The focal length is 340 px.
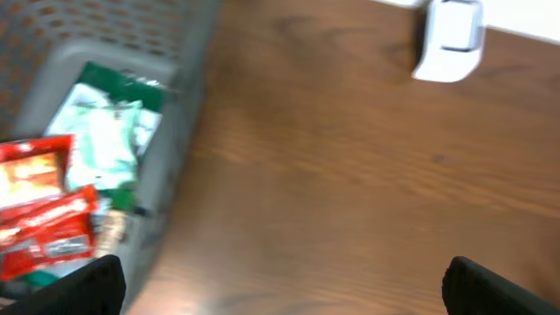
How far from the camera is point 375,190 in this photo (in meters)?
0.541

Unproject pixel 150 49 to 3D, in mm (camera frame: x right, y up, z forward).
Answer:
(-184, 154, 475)

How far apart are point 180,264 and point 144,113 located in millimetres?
225

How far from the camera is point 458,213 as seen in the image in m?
0.549

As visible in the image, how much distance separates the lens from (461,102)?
59.8 centimetres

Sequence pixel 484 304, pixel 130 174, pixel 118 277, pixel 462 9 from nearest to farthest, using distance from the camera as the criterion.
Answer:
pixel 484 304
pixel 118 277
pixel 130 174
pixel 462 9

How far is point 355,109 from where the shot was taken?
568mm

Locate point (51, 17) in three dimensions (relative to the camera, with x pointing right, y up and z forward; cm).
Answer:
(-29.9, 18.3, 43.4)

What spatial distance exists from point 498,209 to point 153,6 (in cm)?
60.2

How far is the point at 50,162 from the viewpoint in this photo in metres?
0.405

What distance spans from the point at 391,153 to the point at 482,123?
18.7 cm

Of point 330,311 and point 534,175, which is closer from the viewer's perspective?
point 330,311

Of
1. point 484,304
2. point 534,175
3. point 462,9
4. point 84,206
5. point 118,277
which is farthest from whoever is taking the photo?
point 534,175

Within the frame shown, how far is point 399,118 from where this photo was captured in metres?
0.575

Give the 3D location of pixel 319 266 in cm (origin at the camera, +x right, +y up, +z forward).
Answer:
(5.9, -16.3, 50.3)

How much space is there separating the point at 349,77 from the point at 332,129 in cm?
10.1

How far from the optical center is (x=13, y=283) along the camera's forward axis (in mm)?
414

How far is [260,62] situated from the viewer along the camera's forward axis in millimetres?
566

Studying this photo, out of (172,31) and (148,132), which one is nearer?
(172,31)

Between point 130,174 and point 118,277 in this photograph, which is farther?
point 130,174

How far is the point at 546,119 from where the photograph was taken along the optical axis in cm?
61.2

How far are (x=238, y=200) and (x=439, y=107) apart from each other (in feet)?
1.263

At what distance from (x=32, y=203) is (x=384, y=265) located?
1.575ft
